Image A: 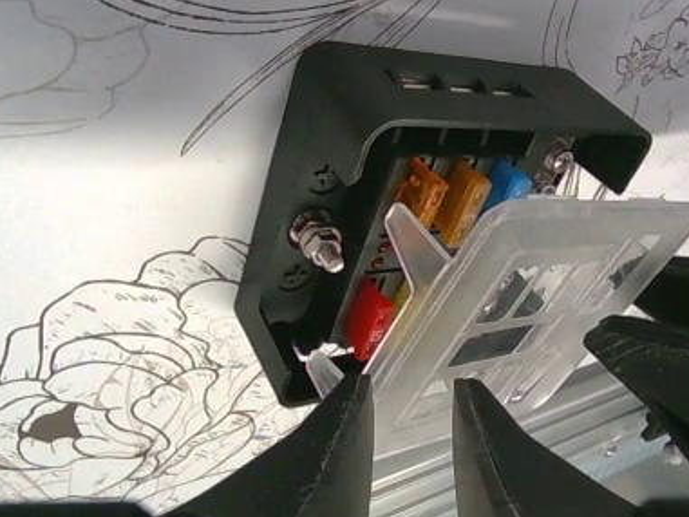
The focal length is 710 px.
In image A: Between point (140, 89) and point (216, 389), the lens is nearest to point (140, 89).
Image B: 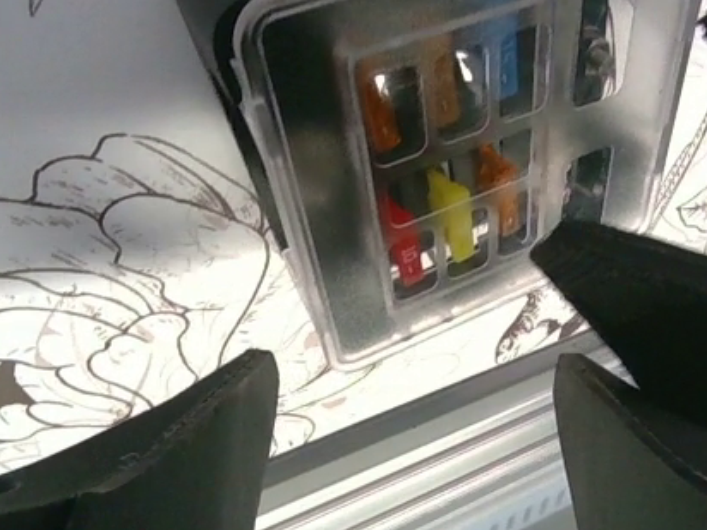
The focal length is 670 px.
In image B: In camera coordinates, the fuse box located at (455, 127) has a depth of 12 cm.
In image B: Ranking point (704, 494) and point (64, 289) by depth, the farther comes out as point (64, 289).
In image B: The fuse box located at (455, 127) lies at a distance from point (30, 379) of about 12 cm.
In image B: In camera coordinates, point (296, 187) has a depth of 11 cm.
